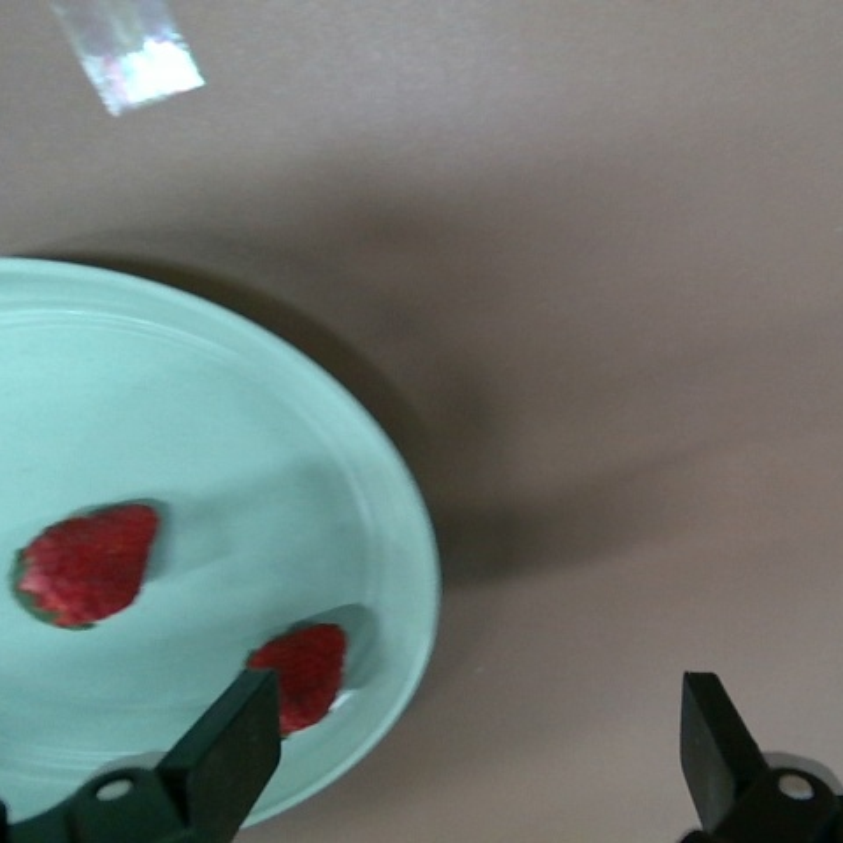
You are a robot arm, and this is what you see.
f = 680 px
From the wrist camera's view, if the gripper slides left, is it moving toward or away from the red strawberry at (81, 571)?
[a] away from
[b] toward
b
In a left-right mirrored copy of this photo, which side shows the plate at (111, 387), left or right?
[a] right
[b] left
a
